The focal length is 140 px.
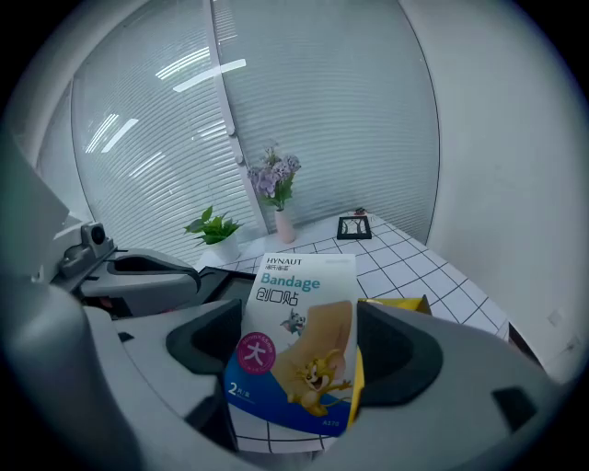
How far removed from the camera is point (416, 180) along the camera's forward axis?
622mm

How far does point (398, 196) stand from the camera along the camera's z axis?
651 millimetres

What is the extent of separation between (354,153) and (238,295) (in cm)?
66.4

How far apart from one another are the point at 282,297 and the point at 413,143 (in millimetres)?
926

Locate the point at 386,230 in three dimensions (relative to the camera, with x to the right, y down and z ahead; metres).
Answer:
(0.311, -0.013, 0.432)

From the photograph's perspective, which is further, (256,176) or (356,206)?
(356,206)

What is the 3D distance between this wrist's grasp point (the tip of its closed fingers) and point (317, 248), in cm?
34.3

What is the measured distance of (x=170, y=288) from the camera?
0.083m

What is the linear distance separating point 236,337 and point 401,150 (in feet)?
2.901

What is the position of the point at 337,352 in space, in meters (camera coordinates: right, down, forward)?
(0.025, 0.071, 0.067)

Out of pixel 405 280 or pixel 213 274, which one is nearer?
pixel 405 280

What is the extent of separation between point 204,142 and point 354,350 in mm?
674

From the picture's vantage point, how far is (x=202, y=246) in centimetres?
60.9

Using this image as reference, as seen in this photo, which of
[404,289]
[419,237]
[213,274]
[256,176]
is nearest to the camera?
[404,289]

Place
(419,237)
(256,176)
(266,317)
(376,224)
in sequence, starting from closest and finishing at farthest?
(266,317) < (256,176) < (376,224) < (419,237)

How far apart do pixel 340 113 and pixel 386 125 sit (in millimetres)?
236

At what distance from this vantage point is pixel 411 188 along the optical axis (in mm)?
639

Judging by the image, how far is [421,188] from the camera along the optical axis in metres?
0.646

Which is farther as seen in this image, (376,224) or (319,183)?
(319,183)

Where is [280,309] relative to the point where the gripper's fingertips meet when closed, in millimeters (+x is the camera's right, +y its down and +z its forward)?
(-4, 2, -14)

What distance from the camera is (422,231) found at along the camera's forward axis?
802 millimetres

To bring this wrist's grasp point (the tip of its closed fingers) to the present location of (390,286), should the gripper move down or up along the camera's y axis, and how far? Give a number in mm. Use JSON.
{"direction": "down", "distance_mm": 61}

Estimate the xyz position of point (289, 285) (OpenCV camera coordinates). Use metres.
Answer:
(-0.005, 0.039, 0.101)

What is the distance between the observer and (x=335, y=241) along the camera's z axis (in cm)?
45.3

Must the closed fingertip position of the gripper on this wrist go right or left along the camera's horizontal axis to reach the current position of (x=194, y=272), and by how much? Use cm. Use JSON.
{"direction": "left", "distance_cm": 8.5}

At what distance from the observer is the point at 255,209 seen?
0.559m

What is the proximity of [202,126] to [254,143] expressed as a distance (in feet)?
0.727
